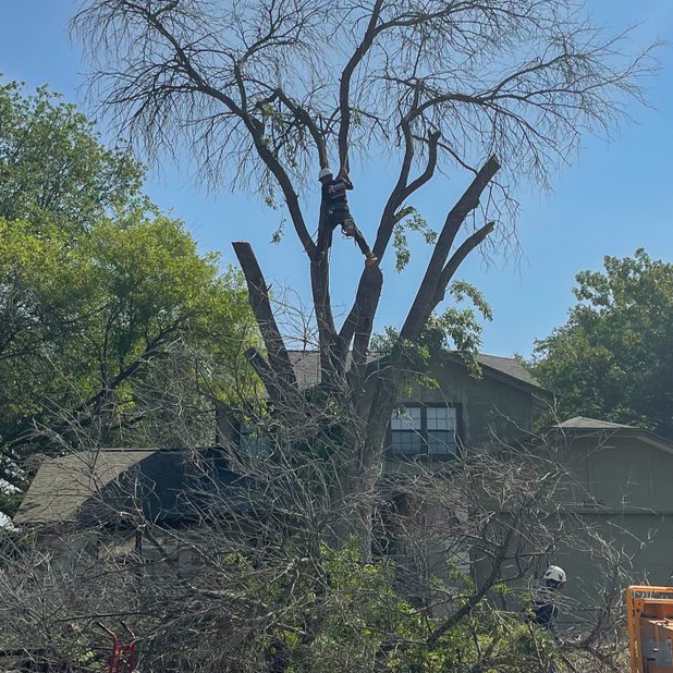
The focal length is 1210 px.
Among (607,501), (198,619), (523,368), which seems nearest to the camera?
(198,619)

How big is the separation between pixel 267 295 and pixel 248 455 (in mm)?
3764

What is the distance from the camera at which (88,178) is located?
1424 inches

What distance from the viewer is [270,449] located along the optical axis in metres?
14.2

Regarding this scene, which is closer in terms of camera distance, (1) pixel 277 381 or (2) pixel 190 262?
(1) pixel 277 381

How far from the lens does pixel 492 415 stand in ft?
79.5

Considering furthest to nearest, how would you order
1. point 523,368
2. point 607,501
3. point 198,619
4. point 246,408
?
1. point 523,368
2. point 607,501
3. point 246,408
4. point 198,619

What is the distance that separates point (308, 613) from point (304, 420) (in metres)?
2.73

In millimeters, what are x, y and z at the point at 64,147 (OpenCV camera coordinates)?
(-8071, -5622, 35691)

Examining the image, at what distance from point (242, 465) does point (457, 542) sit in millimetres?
2469

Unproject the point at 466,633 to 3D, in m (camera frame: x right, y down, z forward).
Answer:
(1.28, 2.91, 12.07)

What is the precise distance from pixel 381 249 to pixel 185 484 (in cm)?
486

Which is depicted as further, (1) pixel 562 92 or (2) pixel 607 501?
(2) pixel 607 501

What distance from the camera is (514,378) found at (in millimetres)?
24906

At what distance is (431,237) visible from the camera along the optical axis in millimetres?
17494

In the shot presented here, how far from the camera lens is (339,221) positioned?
17.1 m

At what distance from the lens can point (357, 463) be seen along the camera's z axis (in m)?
14.6

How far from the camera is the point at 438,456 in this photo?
77.6 ft

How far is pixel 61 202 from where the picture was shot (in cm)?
3584

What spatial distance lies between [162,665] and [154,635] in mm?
311

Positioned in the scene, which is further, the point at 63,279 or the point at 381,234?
the point at 63,279

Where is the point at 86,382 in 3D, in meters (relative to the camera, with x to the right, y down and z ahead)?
(-5.37, 0.98, 26.19)

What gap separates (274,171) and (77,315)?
30.1 ft
